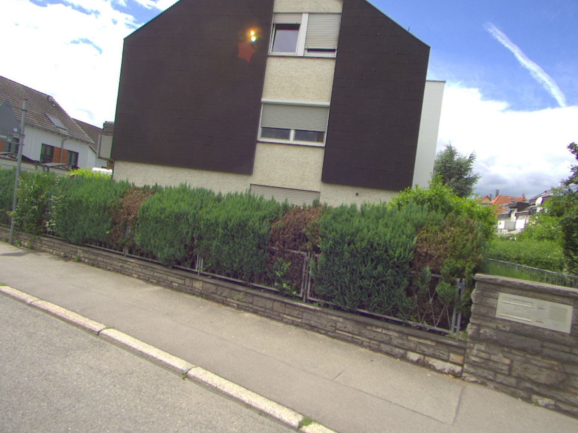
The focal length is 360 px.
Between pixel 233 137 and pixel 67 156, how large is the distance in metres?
29.6

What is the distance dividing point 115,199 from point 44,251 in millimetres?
2595

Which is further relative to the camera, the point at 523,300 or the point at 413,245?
the point at 413,245

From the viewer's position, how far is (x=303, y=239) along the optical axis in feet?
17.2

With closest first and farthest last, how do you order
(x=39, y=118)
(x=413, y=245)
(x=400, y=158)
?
(x=413, y=245) → (x=400, y=158) → (x=39, y=118)

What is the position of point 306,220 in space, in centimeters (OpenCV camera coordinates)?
(25, 6, 534)

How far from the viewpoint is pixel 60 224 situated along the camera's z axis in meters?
7.99

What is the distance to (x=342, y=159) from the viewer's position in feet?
36.7

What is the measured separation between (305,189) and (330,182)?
33.8 inches

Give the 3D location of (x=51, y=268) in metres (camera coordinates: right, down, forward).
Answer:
(-4.62, 0.96, 6.92)

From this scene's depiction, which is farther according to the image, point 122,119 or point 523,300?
point 122,119

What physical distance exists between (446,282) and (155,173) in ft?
36.3

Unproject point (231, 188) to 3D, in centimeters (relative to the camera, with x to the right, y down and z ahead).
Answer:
(-193, -92, 1211)

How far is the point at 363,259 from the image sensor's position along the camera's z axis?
15.2ft

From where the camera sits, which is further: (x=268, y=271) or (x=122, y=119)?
(x=122, y=119)

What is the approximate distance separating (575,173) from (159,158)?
46.0 ft

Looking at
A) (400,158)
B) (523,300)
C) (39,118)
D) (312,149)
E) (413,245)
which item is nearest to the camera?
(523,300)

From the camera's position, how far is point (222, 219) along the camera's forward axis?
5.87 meters

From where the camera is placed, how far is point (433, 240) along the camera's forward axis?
438 cm

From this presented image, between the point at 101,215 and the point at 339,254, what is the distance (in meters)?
5.29

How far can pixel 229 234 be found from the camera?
5.73 metres

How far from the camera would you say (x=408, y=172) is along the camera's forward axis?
10792 millimetres

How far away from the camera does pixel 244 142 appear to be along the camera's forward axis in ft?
39.1
